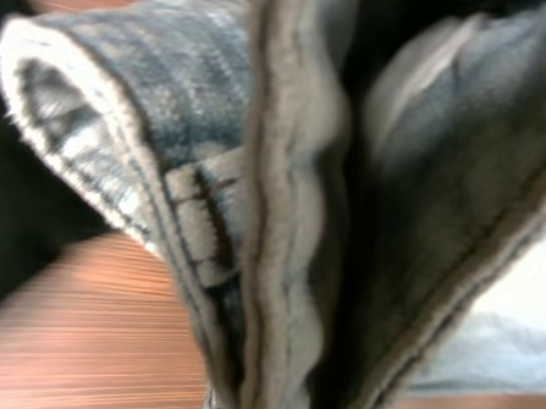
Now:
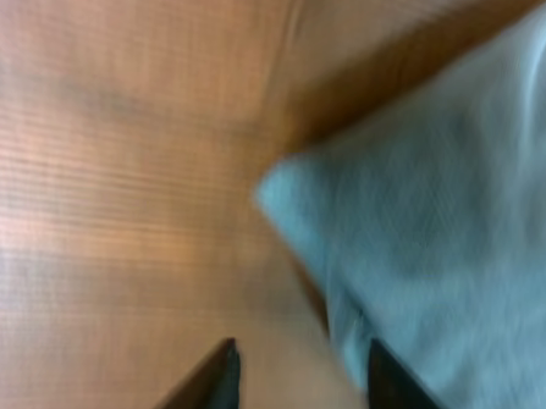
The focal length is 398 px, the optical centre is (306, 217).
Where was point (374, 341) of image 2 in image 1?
on the gripper
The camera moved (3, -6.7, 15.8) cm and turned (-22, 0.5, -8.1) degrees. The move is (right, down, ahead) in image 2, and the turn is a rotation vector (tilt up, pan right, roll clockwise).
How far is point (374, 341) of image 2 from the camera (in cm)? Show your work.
Match in image 1: it moves with the camera, so can't triangulate
Estimated depth ≈ 9.6 cm
